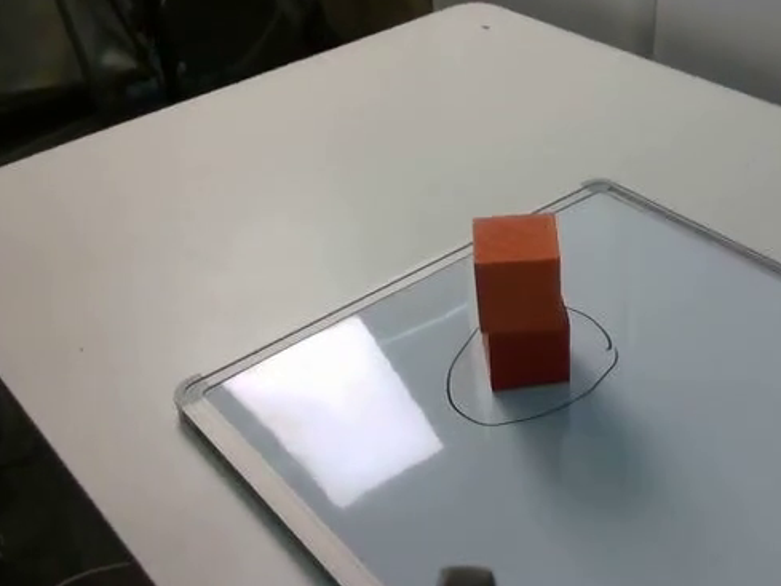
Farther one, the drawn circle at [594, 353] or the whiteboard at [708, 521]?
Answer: The drawn circle.
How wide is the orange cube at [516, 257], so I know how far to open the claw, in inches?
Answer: 1.9 inches.
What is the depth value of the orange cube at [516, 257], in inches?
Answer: 21.5 inches.
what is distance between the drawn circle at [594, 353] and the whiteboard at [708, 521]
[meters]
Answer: 0.153 meters.
